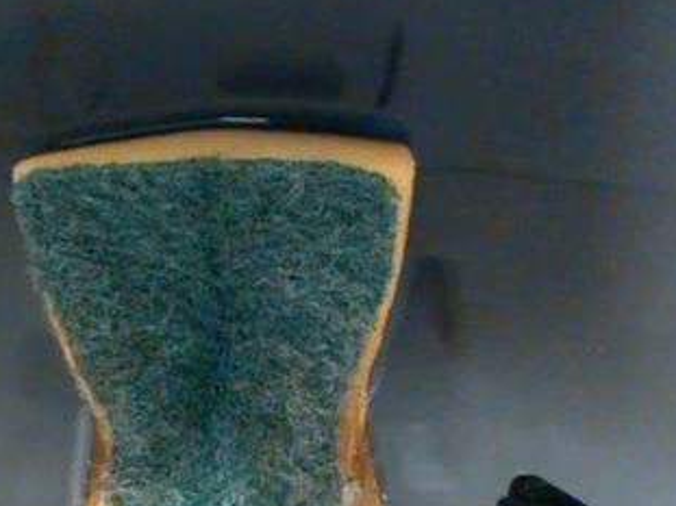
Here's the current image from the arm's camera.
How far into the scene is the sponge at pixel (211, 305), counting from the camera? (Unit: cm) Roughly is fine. Depth: 10 cm.
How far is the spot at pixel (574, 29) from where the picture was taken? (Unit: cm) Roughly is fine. 12 cm from the camera.
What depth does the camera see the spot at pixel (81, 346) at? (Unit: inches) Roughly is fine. I'd estimate 4 in.
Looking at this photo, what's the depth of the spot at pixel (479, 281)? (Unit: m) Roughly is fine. The camera is 0.13 m from the spot at pixel (479, 281).
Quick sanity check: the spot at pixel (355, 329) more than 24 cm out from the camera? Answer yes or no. no
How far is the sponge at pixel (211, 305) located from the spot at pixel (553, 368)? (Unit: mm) The distance is about 62 mm.
